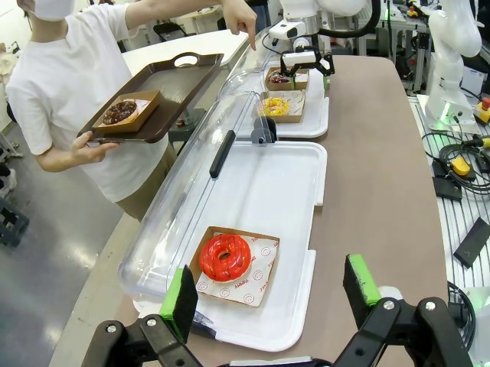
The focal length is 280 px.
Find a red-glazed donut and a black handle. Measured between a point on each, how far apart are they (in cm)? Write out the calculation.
Red-glazed donut: at (225, 259), depth ~ 47.0 cm
Black handle: at (223, 151), depth ~ 40.2 cm
Gap across the image ~ 17.8 cm
Depth gap = 47.0 - 40.2 = 6.8 cm
Distance = sqrt(gap across the image**2 + depth gap**2) = sqrt(17.8**2 + 6.8**2) = 19.1 cm
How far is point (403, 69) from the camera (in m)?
2.240
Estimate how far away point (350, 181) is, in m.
0.567
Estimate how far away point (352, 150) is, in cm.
62.6
